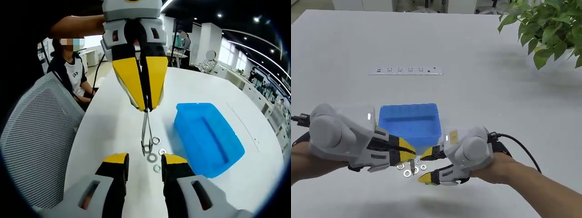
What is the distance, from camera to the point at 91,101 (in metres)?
0.28

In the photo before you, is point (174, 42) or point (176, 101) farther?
point (174, 42)

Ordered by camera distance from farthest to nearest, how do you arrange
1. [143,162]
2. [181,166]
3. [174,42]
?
[174,42], [143,162], [181,166]

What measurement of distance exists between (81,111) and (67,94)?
0.07 m

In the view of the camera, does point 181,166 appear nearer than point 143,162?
Yes

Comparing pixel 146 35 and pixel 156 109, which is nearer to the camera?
pixel 146 35

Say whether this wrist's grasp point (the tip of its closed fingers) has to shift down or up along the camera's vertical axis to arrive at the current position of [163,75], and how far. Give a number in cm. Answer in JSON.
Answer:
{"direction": "up", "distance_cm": 9.2}

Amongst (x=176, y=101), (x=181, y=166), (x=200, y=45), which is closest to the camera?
(x=181, y=166)

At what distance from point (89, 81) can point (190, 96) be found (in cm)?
253.4

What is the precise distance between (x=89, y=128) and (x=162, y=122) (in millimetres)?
180

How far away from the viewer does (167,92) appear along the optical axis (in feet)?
1.16

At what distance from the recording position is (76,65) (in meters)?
0.54

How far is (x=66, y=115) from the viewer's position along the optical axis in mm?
186

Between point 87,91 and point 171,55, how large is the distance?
1.65 metres

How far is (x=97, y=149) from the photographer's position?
0.16m

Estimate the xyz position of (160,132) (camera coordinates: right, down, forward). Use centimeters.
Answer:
(3.0, 4.8, 21.1)

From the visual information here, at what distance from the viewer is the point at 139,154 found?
0.544 feet

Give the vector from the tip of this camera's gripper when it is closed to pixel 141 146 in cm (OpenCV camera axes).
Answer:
(-1.4, 0.8, 5.5)

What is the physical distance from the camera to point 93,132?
19.2 cm

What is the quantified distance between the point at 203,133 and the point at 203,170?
119mm

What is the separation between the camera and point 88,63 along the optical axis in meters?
3.02

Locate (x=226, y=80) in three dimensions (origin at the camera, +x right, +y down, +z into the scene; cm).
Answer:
(86.2, -32.6, 72.5)

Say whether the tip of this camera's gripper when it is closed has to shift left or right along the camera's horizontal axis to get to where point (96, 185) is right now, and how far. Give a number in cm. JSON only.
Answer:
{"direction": "left", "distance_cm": 3.8}

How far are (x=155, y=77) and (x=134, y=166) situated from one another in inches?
5.77

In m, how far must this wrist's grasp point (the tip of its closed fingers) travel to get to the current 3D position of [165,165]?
0.05

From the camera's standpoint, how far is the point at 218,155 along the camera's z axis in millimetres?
157

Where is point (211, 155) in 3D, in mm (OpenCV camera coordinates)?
(143, 99, 160)
